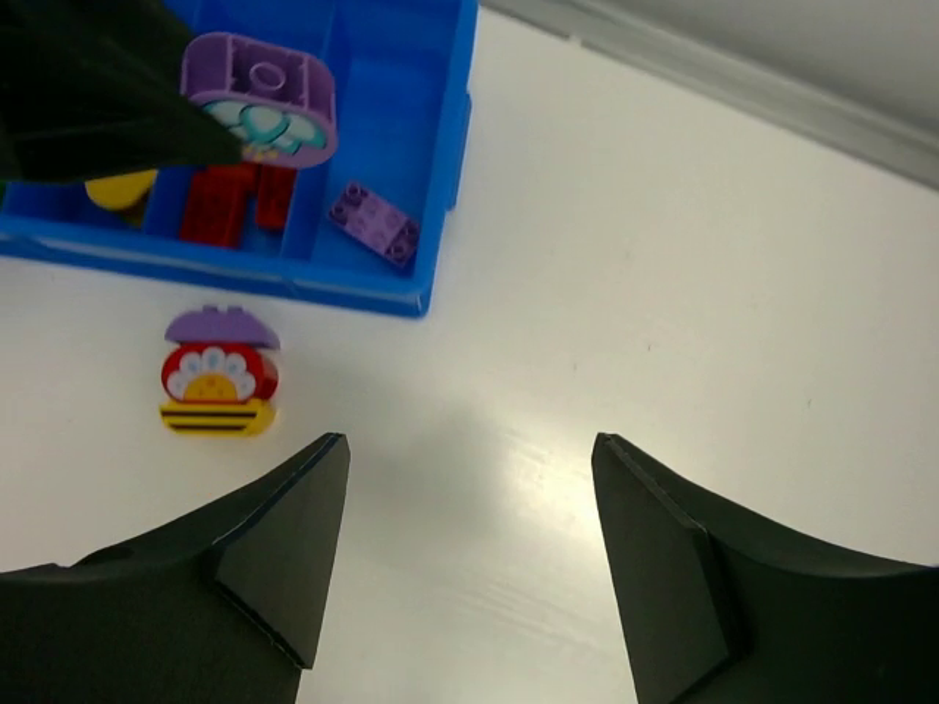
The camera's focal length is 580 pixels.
Is the bright blue plastic tray at (399, 55) on the gripper's line, within 3 centimeters? -> No.
To get my fingers lined up with the red lego at (216, 206), which way and how far do I move sideways? -> 16.7 centimeters to the left.
Tool tip moves 17 centimeters along its heading. Still short of the bright blue plastic tray at (399, 55) afterwards? -> Yes.
How far is the fingertip position from the purple rounded brick at (210, 323)? -> 27.3 centimeters.
Along the tool's pointing axis, how far past the tip is the red lego at (216, 206)? -> 24.2 centimeters.
